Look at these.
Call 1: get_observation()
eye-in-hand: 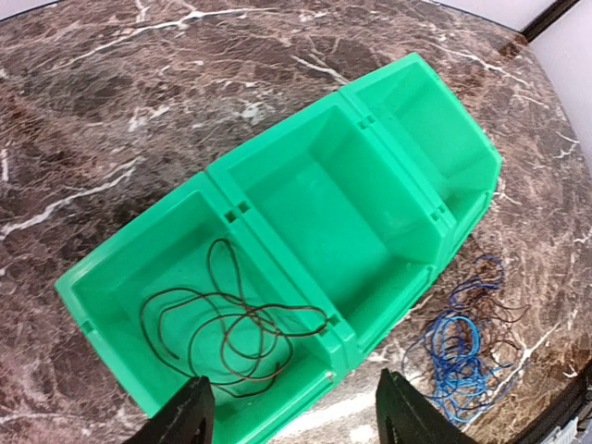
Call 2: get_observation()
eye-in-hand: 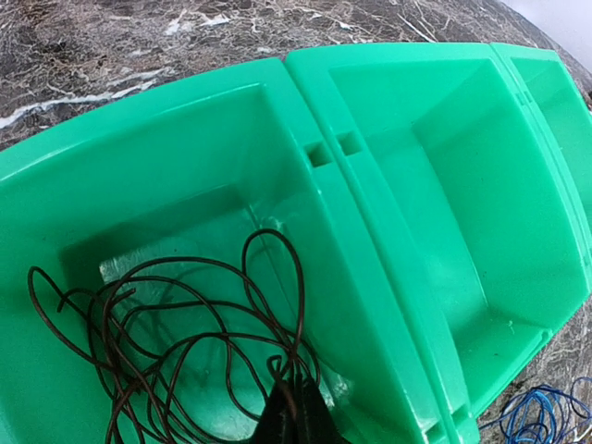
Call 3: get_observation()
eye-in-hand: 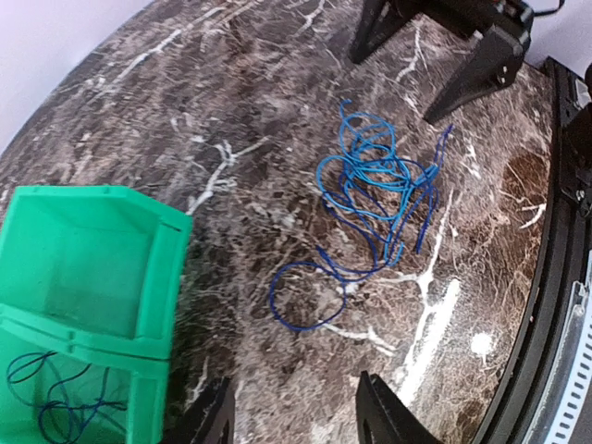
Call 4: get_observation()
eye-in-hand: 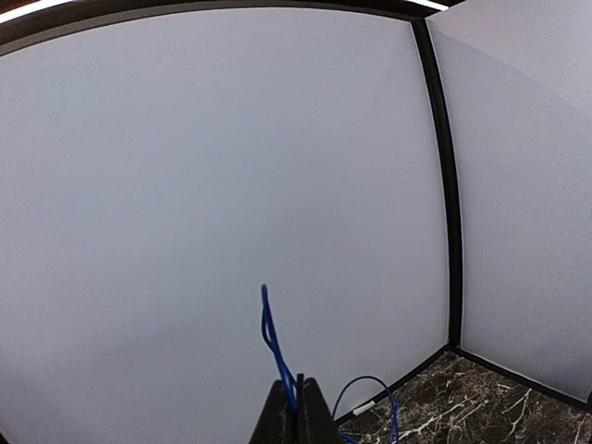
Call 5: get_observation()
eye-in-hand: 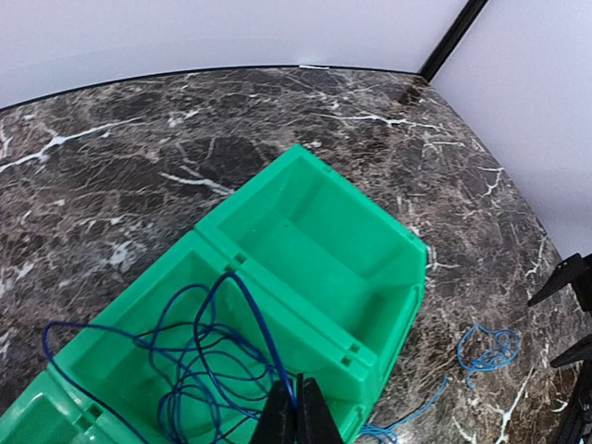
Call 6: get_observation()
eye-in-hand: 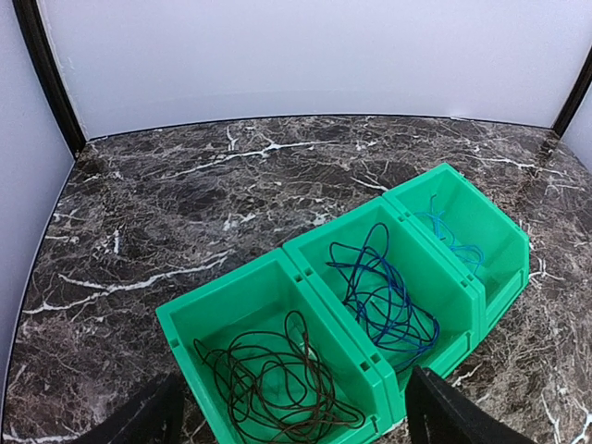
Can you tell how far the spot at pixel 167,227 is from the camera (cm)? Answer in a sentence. That's 38.7 cm.
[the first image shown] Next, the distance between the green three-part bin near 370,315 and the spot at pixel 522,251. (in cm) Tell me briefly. Roughly 27.2 cm in a straight line.
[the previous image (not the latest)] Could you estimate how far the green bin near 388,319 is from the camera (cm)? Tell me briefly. Approximately 25.4 cm.
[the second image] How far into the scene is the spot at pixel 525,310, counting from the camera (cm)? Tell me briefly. About 15.2 cm.
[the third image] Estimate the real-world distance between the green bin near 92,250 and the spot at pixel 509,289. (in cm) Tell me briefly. Estimated: 41.1 cm.
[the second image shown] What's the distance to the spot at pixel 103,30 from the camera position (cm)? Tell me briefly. Maybe 15.9 cm.
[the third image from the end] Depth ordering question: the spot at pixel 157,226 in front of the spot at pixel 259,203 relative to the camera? Yes
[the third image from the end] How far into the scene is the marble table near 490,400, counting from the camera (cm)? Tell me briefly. 58.1 cm, roughly.
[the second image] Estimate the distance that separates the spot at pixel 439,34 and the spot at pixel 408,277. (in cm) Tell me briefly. Best guess: 27.0 cm.
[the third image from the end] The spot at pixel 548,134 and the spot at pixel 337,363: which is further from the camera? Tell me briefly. The spot at pixel 337,363, I'd say.
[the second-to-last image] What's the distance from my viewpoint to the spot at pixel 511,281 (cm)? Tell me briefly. 38.8 cm.
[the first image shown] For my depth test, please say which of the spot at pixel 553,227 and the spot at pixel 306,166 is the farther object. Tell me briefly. The spot at pixel 553,227, I'd say.
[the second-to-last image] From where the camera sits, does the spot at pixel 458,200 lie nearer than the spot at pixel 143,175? No
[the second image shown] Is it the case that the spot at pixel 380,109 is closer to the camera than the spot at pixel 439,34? Yes
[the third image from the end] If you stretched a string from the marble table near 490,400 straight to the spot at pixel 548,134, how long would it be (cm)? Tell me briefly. 62.7 cm
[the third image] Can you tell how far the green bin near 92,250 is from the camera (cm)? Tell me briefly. Depth: 28.0 cm.
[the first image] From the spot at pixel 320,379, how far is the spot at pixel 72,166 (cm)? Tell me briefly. About 28.1 cm.
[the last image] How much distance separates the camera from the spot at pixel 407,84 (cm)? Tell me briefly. Roughly 55.3 cm.
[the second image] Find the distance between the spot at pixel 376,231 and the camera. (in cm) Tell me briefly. About 8.1 cm.
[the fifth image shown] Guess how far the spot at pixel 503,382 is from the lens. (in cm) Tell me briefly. Roughly 29.2 cm from the viewpoint.
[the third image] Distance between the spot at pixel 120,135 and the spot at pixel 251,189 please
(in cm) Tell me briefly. Roughly 18.5 cm.
